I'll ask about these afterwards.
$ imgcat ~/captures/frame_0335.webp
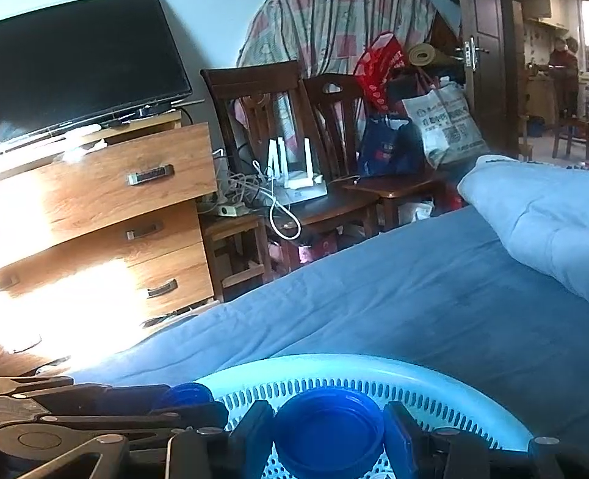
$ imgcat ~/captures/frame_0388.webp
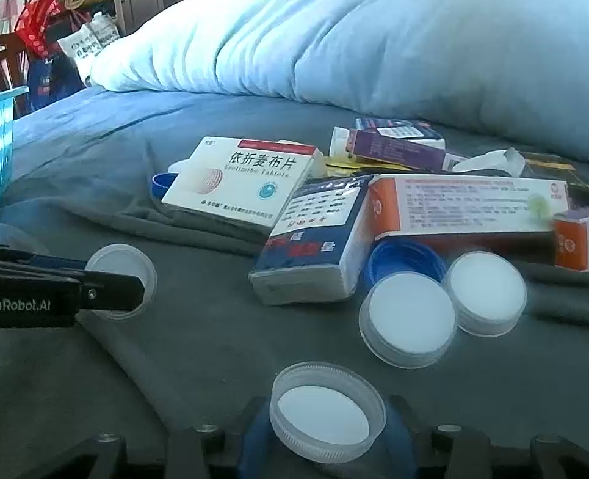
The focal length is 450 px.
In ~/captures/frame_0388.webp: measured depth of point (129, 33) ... 218 centimetres
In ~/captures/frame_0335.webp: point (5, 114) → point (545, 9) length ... 537 centimetres
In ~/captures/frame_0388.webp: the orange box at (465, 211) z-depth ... 21 centimetres
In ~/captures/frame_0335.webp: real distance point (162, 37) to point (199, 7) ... 27 centimetres
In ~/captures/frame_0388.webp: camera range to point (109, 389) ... 17 centimetres
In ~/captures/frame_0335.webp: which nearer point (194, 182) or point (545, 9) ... Point (194, 182)
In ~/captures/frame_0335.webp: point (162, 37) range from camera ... 147 centimetres
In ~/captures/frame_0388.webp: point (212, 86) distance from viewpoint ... 73 centimetres
